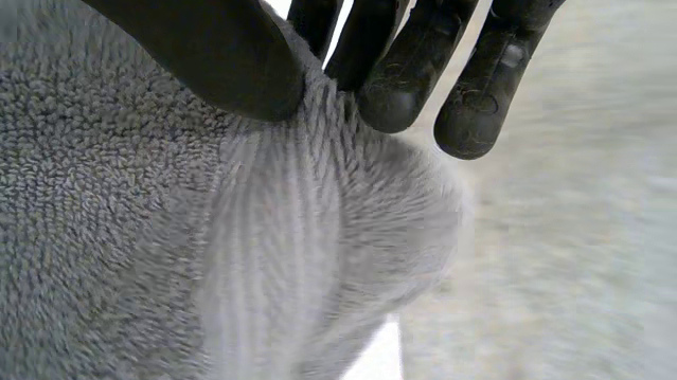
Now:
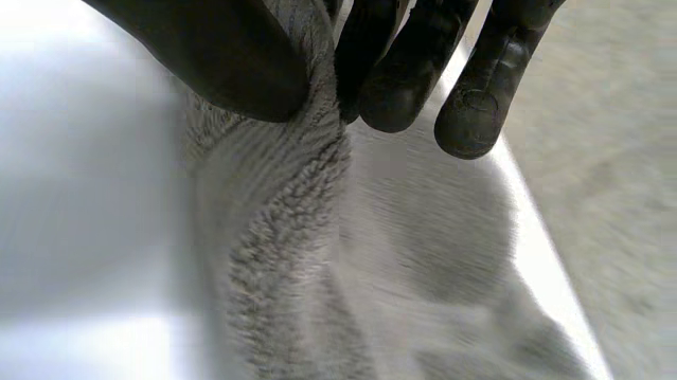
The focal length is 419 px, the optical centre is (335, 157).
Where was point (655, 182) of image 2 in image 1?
[491, 178]
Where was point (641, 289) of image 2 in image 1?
[446, 273]
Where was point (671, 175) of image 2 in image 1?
[506, 174]
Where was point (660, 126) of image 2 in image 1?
[513, 125]
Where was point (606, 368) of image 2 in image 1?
[395, 336]
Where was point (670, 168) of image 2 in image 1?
[507, 168]
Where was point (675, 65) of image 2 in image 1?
[546, 67]
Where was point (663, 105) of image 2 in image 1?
[523, 104]
